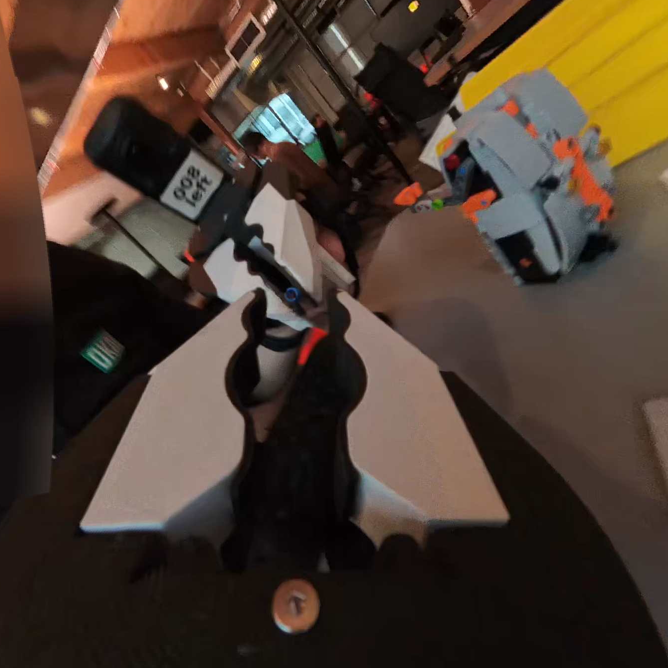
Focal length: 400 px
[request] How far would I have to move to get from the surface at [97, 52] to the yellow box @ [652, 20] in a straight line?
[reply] about 4.048m
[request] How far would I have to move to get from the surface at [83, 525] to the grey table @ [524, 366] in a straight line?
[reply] about 0.235m
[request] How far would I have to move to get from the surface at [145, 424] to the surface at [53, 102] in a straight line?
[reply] about 4.492m
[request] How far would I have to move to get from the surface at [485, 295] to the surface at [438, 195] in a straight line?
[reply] about 0.092m
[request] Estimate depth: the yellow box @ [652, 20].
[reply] about 0.267m
